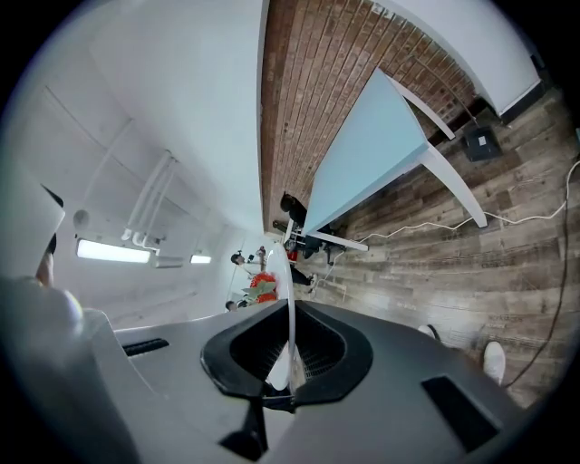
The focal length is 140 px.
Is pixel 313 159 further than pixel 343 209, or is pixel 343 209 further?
pixel 313 159

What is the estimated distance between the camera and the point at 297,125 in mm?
1022

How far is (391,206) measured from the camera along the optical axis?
1.168 meters

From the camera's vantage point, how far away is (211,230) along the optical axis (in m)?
4.211

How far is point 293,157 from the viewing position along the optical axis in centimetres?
142.4

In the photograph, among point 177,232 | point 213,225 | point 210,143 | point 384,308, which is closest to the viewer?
point 384,308

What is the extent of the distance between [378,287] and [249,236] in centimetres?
474.1

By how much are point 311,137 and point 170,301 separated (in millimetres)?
4806

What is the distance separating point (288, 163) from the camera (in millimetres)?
1542

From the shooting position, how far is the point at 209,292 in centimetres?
443.4

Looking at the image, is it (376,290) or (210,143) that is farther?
(210,143)

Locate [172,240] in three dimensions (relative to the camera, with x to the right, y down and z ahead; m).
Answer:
(-2.654, 0.190, 2.520)

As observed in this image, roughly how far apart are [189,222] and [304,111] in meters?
3.478

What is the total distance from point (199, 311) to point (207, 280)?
4.174 ft

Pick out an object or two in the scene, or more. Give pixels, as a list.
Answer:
- strawberries [262, 287]
- plate [286, 291]

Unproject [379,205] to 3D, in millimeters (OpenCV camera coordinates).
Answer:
(987, -299, 1345)

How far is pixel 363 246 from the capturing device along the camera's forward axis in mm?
1375

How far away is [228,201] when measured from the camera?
282.5 cm
